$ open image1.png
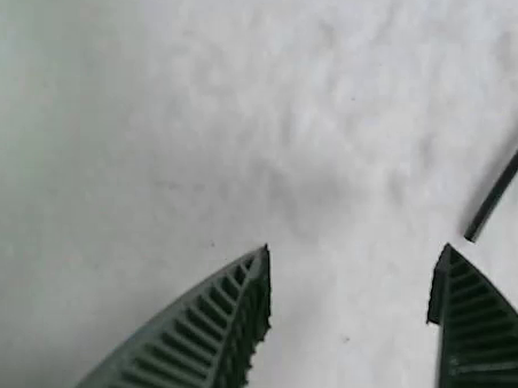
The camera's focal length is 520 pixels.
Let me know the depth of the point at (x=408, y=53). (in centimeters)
14.4 cm

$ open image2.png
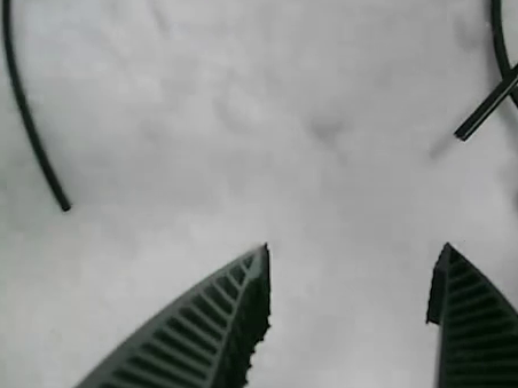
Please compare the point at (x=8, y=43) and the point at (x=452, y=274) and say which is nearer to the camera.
the point at (x=452, y=274)

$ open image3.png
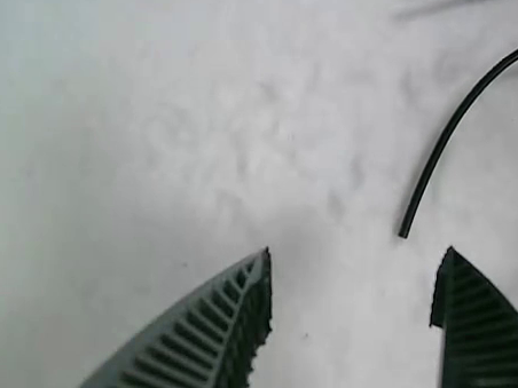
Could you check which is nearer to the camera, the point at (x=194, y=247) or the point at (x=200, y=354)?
the point at (x=200, y=354)

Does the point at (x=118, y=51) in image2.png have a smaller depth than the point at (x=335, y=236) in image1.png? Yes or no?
no

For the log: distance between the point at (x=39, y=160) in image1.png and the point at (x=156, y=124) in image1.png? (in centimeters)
3.7 cm

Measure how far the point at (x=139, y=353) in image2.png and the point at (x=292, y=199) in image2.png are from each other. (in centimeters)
10.4 cm

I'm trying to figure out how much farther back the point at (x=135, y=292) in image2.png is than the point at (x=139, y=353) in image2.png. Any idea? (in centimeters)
11.9 cm

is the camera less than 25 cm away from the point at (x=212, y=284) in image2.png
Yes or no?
yes

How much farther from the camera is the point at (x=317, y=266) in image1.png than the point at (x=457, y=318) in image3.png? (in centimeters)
5.0 cm

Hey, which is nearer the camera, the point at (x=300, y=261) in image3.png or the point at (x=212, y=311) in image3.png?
the point at (x=212, y=311) in image3.png

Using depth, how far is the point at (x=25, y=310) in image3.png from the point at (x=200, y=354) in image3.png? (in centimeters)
11.4 cm

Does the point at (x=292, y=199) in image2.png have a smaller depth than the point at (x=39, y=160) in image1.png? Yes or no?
no

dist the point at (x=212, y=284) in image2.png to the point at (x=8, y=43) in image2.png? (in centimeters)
11.7 cm

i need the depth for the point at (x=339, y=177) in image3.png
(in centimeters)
17.6 cm

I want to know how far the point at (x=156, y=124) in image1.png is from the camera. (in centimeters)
15.4 cm

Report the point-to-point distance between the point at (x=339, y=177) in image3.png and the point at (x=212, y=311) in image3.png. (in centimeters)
8.6 cm

